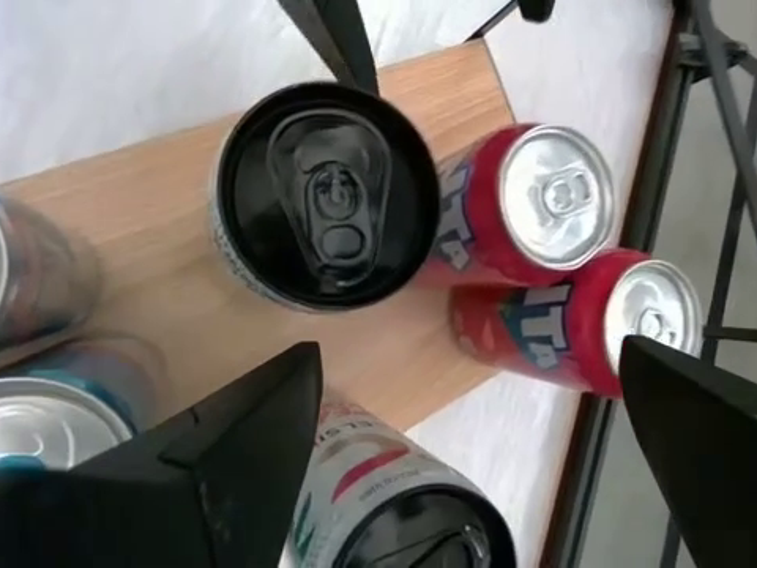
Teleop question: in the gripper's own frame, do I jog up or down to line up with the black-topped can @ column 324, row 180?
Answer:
You'd move up.
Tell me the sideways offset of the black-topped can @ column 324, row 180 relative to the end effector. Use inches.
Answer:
Just about 1.3 inches to the left.
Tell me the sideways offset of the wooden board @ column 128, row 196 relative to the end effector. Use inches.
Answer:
Just about 5.8 inches to the left.
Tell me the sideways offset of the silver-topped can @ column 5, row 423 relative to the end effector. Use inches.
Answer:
Just about 4.1 inches to the left.
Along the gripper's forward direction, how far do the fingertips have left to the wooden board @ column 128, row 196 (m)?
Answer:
Estimated 0.142 meters.
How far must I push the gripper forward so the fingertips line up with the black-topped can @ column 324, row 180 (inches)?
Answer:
1.0 inches or so.
